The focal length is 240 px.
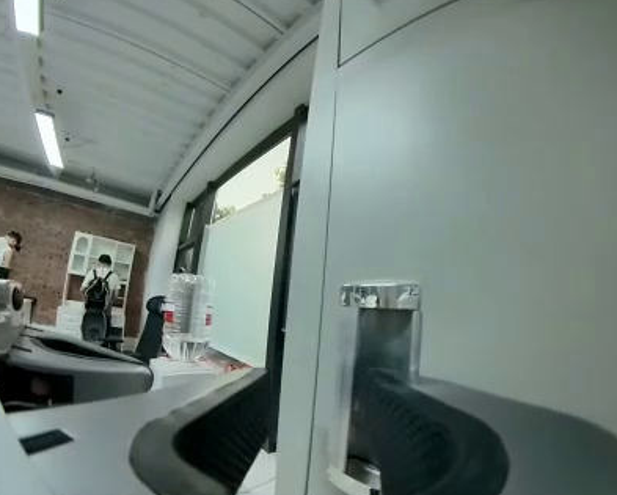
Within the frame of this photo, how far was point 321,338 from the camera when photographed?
0.118 metres

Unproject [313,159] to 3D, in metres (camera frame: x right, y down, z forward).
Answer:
(0.003, -0.061, 0.159)

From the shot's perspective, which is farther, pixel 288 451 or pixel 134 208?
pixel 134 208

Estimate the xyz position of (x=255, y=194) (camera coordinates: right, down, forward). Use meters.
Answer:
(-0.457, -0.455, 1.976)

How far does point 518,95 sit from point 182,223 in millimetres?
3817

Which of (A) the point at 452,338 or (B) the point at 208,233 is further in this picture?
(B) the point at 208,233

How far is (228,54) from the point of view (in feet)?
4.650

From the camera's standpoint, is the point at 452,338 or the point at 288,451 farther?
the point at 288,451

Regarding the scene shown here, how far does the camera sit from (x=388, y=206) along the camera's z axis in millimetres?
106

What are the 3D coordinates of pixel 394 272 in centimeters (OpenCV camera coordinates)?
(3.7, 1.1, 9.7)

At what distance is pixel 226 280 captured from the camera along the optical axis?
6.550 feet

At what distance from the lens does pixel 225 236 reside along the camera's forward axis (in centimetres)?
221.7

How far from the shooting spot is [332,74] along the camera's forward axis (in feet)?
0.555

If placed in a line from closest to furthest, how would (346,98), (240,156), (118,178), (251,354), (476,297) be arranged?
(476,297)
(346,98)
(251,354)
(240,156)
(118,178)

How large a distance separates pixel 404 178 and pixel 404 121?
34mm

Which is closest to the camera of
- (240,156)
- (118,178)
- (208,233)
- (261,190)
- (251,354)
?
(251,354)

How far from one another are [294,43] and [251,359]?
2051 mm

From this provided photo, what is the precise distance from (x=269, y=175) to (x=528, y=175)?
1.931 metres

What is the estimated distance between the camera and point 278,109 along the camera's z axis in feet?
5.413

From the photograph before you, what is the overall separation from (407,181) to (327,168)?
0.191ft

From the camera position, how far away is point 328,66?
0.576ft

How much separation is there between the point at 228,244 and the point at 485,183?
2.190m

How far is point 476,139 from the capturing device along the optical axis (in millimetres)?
80
